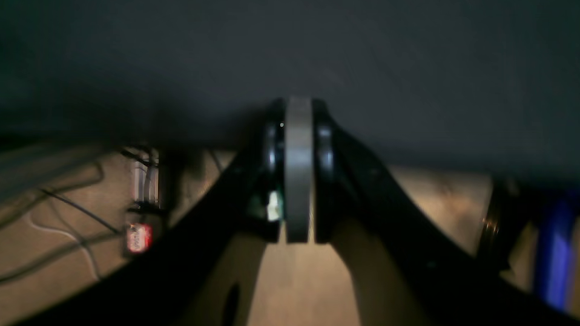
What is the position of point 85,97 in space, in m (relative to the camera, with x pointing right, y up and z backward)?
(-0.076, 0.024, -0.126)

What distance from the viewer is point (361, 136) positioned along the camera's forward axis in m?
0.138

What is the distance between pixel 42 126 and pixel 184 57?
5.9cm

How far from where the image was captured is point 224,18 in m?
0.121

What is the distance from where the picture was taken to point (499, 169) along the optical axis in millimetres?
146

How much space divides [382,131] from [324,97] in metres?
0.029

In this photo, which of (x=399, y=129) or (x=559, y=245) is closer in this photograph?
(x=399, y=129)

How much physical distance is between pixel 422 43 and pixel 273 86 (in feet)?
0.203

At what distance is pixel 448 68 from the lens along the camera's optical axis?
0.433 feet

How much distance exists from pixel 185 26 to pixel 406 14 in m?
0.084

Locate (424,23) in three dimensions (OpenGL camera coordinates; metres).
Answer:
(0.053, 0.055, -0.126)

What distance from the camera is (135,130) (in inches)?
5.12

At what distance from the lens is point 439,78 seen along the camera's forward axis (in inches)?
5.23

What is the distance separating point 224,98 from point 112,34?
4.5 cm

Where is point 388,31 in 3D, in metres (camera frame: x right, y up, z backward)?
(0.039, 0.052, -0.126)

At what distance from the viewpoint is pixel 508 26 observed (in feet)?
0.422

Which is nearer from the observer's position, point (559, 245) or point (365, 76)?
point (365, 76)

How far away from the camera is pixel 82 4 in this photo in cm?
11.7

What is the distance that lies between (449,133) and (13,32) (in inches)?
6.71

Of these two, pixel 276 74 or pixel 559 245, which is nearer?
pixel 276 74

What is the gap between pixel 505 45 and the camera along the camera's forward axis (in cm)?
13.1
